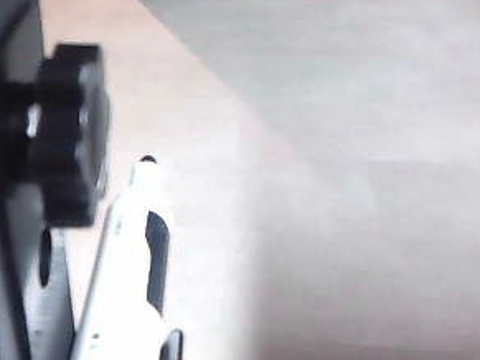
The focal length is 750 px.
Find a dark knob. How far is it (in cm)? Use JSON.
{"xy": [70, 141], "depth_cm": 8.8}
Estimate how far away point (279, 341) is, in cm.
127.1
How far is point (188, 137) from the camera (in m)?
1.851
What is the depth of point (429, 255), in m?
1.452
